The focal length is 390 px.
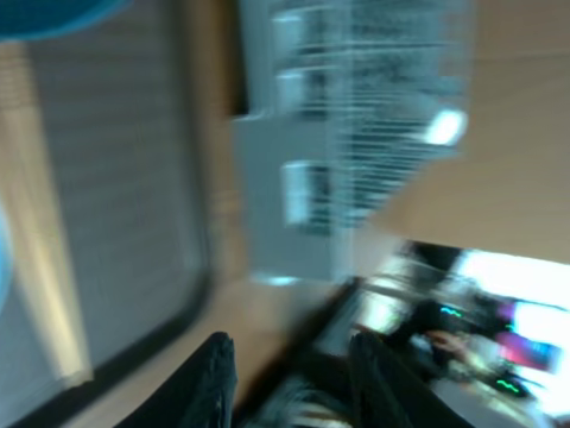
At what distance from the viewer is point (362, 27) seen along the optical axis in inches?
19.64

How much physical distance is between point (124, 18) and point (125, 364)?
231 millimetres

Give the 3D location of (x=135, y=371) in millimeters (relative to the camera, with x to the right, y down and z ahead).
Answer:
(-110, 116, 284)

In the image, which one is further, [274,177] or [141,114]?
[274,177]

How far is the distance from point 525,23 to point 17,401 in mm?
878

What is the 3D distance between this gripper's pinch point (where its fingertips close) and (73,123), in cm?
19.3

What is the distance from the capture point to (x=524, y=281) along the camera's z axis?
230.3 cm

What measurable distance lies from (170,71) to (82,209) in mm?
112

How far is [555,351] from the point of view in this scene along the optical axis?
232.7 centimetres

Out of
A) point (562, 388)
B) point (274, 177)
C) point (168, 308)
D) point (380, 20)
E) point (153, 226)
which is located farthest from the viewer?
point (562, 388)

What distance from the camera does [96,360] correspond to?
254 millimetres

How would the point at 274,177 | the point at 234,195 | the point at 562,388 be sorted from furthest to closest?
the point at 562,388, the point at 234,195, the point at 274,177

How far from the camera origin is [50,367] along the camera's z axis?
0.228 meters

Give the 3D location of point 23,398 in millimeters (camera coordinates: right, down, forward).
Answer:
(-149, 105, 218)

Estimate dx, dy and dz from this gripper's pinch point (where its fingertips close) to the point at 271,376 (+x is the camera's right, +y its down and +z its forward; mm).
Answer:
(-16, 157, 358)

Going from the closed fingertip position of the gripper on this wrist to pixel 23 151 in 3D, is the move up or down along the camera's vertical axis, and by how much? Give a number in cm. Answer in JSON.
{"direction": "up", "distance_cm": 6.6}

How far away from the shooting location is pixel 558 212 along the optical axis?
75.4 centimetres

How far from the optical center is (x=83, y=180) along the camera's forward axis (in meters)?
0.230

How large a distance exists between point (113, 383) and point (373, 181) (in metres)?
0.365

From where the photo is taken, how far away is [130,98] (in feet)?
0.814

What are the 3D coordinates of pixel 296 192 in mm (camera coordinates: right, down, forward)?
(10, -18, 325)

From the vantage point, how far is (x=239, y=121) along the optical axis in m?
0.323

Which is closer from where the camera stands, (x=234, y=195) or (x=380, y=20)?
(x=234, y=195)

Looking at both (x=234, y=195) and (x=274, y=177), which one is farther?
(x=234, y=195)

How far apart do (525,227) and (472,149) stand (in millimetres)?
197

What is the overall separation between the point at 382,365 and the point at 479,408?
39.5 centimetres

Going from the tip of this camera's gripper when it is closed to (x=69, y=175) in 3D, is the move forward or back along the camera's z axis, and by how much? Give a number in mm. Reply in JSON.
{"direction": "forward", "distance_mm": 127}
